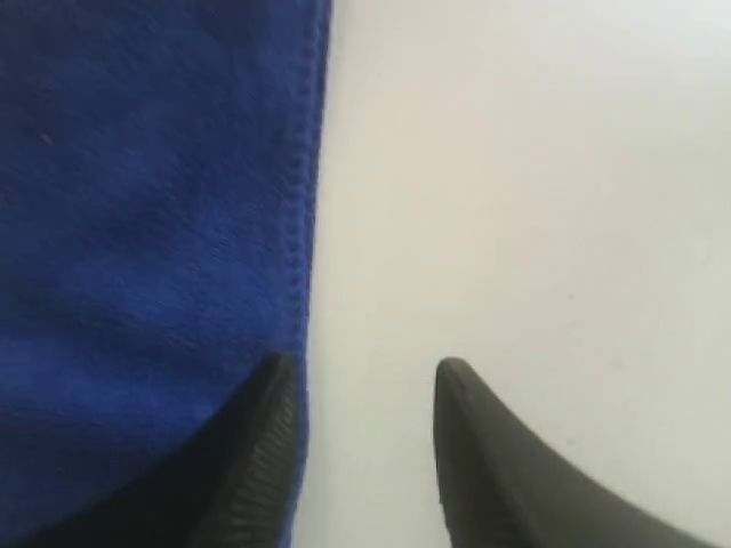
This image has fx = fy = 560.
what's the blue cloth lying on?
the blue cloth is lying on a plain white surface.

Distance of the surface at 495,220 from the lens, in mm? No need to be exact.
Approximately 176mm.

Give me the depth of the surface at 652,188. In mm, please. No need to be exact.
Approximately 184mm.

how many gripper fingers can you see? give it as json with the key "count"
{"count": 2}

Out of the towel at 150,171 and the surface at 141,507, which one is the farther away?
The towel at 150,171.

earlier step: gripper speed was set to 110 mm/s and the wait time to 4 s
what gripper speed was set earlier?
110 mm/s

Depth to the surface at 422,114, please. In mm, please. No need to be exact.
Approximately 170mm.

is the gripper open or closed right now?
it's open

